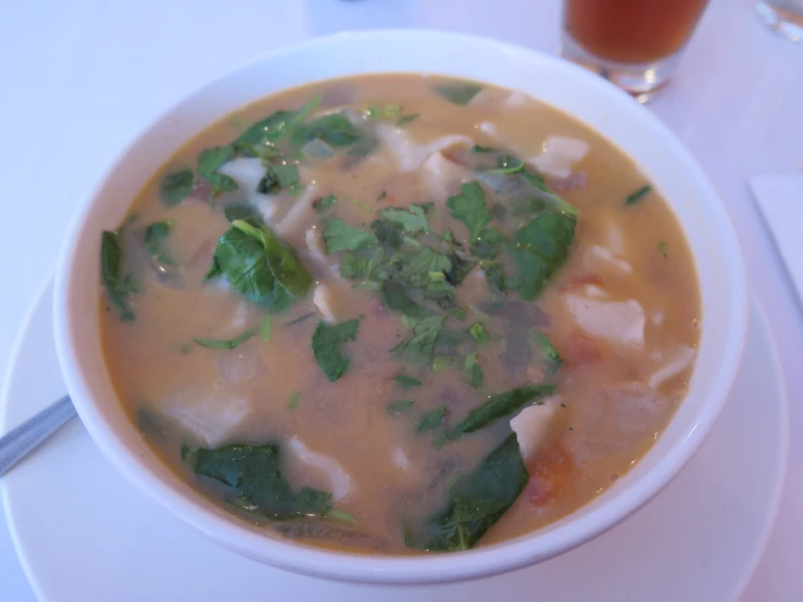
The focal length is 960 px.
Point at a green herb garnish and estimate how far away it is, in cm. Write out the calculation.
Location: (260, 480)
Edges: (196, 450), (327, 513)
Apparent size = sqrt((327 - 196)^2 + (513 - 450)^2) = 145 px
True size: about 4.1 cm
Distance from the camera = focal length * true size / apparent size = 960 * 4.1 / 145 = 27.1 cm
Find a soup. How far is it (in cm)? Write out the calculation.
Location: (400, 313)
Edges: (104, 313), (695, 317)
Apparent size = sqrt((695 - 104)^2 + (317 - 313)^2) = 591 px
True size: about 18.5 cm
Distance from the camera = focal length * true size / apparent size = 960 * 18.5 / 591 = 30.1 cm
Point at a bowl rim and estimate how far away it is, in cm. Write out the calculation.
Location: (358, 561)
Edges: (70, 392), (743, 343)
Apparent size = sqrt((743 - 70)^2 + (392 - 343)^2) = 675 px
True size: about 16.8 cm
Distance from the camera = focal length * true size / apparent size = 960 * 16.8 / 675 = 23.9 cm
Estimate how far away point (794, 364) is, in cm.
31.6
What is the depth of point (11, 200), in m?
0.370
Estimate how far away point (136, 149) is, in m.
0.318
